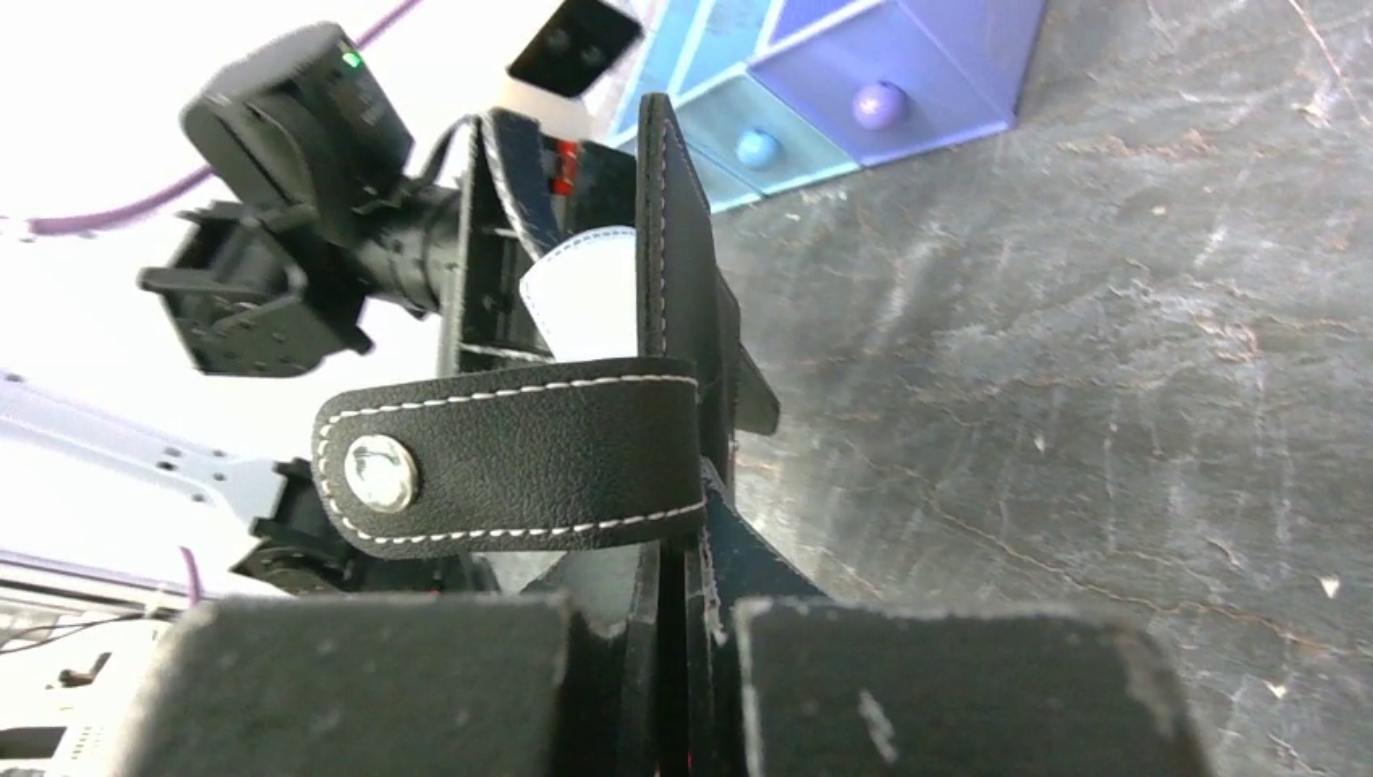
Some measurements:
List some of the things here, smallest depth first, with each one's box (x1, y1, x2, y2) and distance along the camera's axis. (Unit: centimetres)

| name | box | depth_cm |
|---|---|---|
| purple drawer box | [750, 0, 1046, 167] | 25.8 |
| light blue drawer box | [674, 63, 858, 196] | 31.7 |

